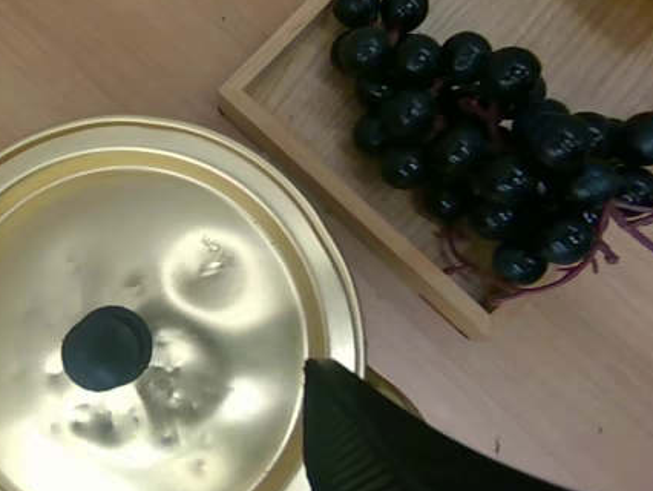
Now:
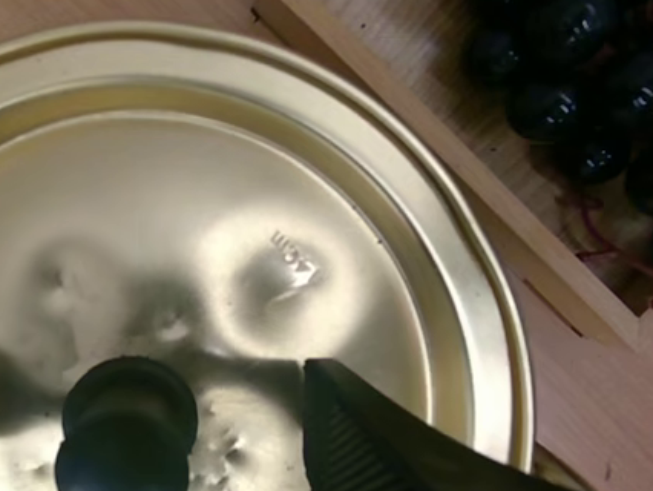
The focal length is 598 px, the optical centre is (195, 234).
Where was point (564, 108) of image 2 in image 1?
[413, 165]
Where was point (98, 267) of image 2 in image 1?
[98, 258]
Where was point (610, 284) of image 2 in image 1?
[474, 292]
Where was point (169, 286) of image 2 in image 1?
[139, 269]
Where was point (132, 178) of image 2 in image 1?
[120, 206]
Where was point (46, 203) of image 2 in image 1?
[69, 221]
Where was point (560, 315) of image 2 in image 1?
[449, 321]
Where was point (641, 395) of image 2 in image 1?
[519, 384]
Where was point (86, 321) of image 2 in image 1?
[89, 289]
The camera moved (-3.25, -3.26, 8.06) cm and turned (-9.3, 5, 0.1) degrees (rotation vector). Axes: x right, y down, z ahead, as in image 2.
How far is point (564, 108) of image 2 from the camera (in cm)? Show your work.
Match in image 1: (413, 165)
Lens distortion: small
Without the rotation = (413, 165) rotated by (9.3, -5, -0.1) degrees = (361, 67)
Parallax in x = 361 - 564 = -203 px
Pixels from centre = 361 - 195 = 166 px
Depth = (focal length × move right - pixels from centre × move ahead) / parallax = (598 × (-3.25) - 166 × 8.06) / (-203) = (-1943.5 - 1337.96) / (-203) = -3281.46 / (-203) = 16.2 cm
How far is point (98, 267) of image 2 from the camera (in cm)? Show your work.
Match in image 1: (98, 258)
Lens distortion: small
Without the rotation = (98, 258) rotated by (9.3, -5, -0.1) degrees = (43, 160)
Parallax in y = 160 - 267 = -107 px
Pixels from centre = 160 - 234 = -74 px
Depth = (focal length × move down - pixels from centre × move ahead) / parallax = (598 × (-3.26) - (-74) × 8.06) / (-107) = (-1949.48 - (-596.44)) / (-107) = -1353.04 / (-107) = 12.6 cm
